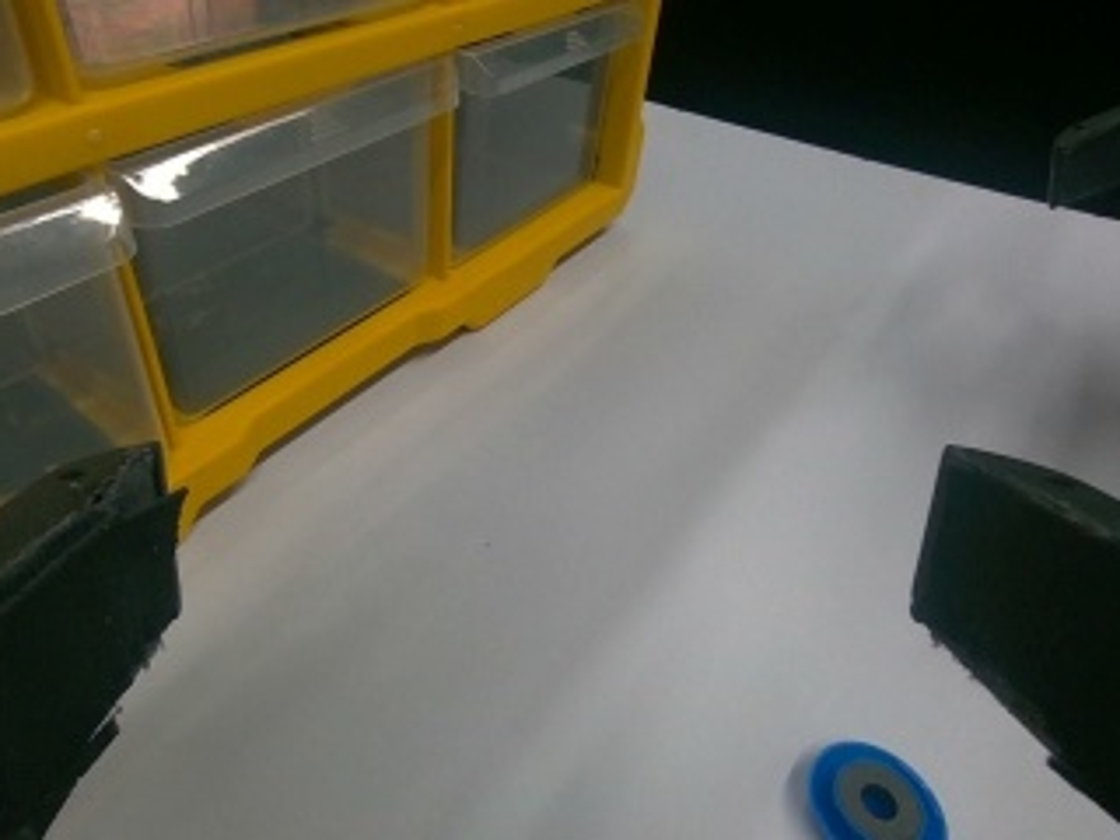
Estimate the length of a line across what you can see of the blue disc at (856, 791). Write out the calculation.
Physical size ≈ 2.6 cm
Endpoints: (810, 791), (929, 791)
Size in the image = 929 - 810 = 119 px
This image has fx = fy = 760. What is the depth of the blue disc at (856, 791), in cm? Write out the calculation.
Distance from the camera = focal length × physical size / size in the image = 760 × 2.6 / 119 = 16.6 cm
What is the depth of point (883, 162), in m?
0.477
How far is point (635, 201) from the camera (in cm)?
40.4
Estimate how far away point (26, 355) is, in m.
0.165
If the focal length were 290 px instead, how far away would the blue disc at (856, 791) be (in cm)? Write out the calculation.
Distance from the camera = focal length × physical size / size in the image = 290 × 2.6 / 119 = 6.3 cm
